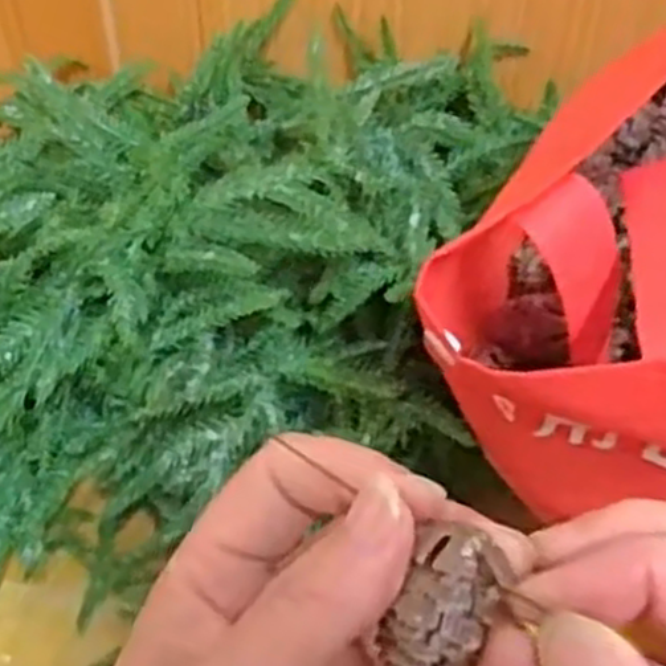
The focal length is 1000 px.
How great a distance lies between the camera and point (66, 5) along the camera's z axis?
1.920 feet

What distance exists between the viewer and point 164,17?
0.564m

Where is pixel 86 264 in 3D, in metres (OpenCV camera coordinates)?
(-0.104, -0.029, 0.413)

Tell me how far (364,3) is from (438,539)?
0.417m

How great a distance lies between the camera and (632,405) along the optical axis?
0.808 ft

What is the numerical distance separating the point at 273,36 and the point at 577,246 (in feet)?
1.092

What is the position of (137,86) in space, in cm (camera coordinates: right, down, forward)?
(-10.7, -13.5, 53.3)

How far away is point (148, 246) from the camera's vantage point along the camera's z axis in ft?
1.331

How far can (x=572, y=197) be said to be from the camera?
27.4cm

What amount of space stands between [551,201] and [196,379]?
6.53 inches

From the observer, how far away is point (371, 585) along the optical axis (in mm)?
191

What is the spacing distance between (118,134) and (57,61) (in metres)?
0.143

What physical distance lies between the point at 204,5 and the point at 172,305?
219 mm

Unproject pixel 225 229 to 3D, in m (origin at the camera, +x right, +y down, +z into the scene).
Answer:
(-0.044, -0.043, 0.407)

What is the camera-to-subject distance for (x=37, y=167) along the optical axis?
469mm

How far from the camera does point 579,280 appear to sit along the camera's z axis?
0.280m

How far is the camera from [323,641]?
190 millimetres

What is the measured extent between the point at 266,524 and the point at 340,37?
1.317 ft
